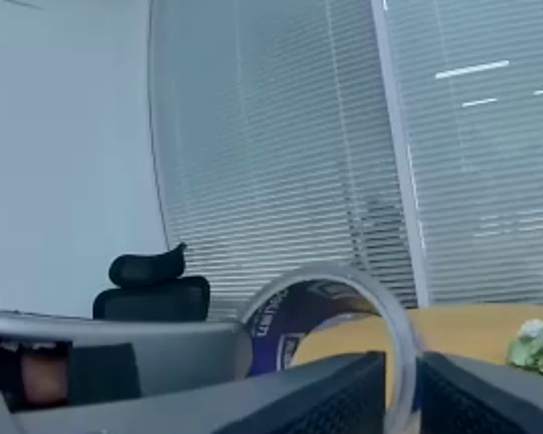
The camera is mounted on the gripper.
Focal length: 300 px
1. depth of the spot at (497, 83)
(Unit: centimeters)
around 59.5 centimeters
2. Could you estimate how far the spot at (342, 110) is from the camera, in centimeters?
around 89.1 centimeters
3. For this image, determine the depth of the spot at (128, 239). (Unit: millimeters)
around 1399 millimeters
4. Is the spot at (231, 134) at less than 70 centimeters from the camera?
nope
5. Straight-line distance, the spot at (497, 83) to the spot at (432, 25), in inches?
around 10.1 inches
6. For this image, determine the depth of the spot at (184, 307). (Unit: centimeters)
around 113.2 centimeters
